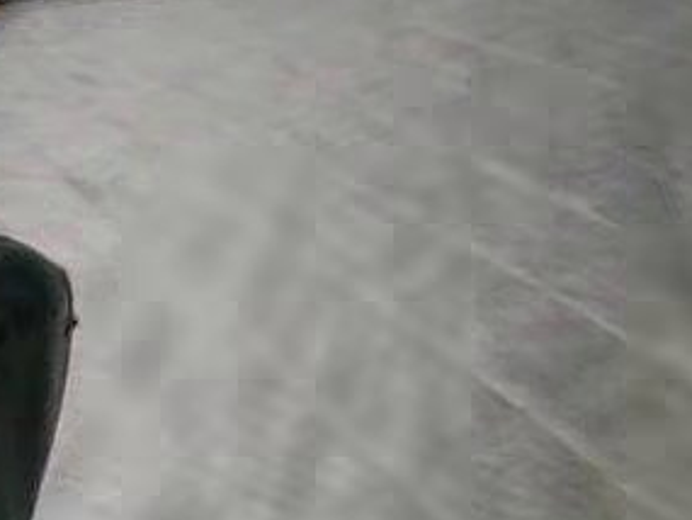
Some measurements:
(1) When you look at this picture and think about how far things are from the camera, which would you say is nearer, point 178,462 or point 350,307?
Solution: point 178,462
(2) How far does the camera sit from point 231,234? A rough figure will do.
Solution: approx. 85cm
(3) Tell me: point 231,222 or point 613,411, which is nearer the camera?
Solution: point 613,411
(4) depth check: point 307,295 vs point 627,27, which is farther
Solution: point 627,27
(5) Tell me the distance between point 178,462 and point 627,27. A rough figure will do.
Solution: approx. 70cm
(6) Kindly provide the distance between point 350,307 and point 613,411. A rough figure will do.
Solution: approx. 21cm
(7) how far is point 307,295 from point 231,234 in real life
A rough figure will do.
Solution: approx. 12cm
